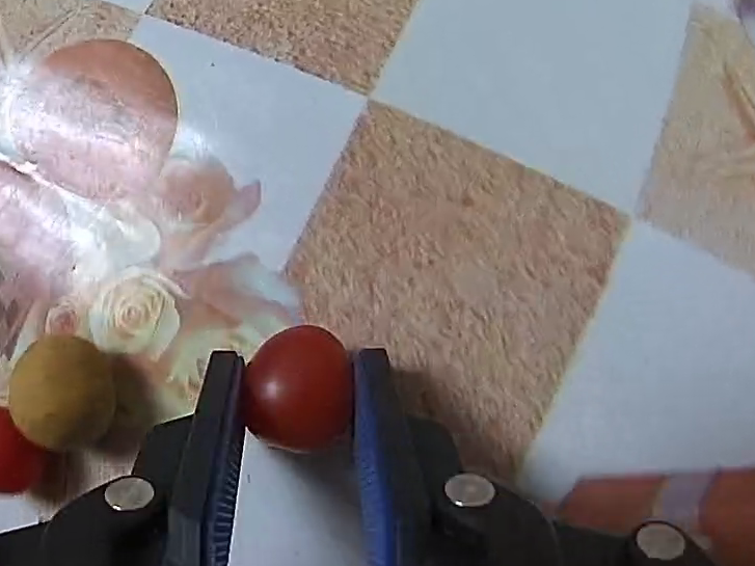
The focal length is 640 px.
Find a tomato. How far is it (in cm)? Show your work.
Position in the image: (300, 381)
Edge pixels: (297, 326), (297, 450)
Apparent size = 450 - 326 = 124 px
Actual size ~ 2.3 cm
Depth = focal length * actual size / apparent size = 640 * 2.3 / 124 = 11.9 cm
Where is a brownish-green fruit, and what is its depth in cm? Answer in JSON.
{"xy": [63, 400], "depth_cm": 12.2}
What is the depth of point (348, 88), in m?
0.15
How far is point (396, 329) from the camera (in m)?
0.13
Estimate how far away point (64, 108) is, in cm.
16.0
